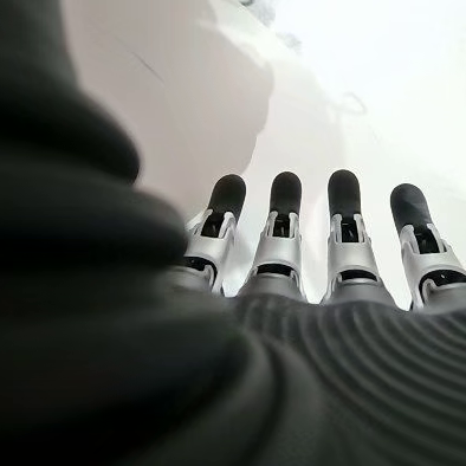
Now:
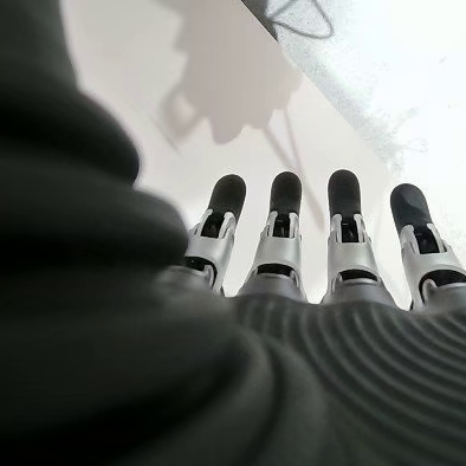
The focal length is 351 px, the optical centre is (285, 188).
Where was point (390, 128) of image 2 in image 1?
[346, 66]
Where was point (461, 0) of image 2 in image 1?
out of view
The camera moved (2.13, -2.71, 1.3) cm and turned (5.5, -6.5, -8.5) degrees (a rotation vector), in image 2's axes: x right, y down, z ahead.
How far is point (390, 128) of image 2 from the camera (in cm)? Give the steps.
In image 1: (346, 66)
Lens distortion: small
Without the rotation = (346, 66) rotated by (-5.5, 6.5, 8.5) degrees = (401, 113)
Parallax in y = 113 − 128 = -15 px
Pixels from centre = 113 − 188 = -75 px
Depth = (focal length × move down − pixels from centre × move ahead) / parallax = (351 × (-2.71) − (-75) × 1.3) / (-15) = (-951.21 − (-97.5)) / (-15) = -853.71 / (-15) = 56.9 cm
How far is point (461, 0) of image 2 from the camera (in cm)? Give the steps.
In image 1: out of view, so can't triangulate
Depth by eye ≈ 47.4 cm
